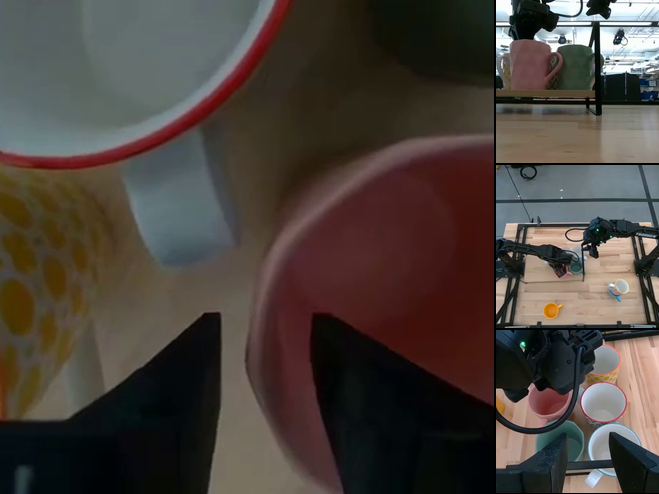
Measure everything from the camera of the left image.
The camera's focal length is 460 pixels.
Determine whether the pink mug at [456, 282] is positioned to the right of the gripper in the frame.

yes

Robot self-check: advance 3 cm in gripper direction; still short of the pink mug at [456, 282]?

yes

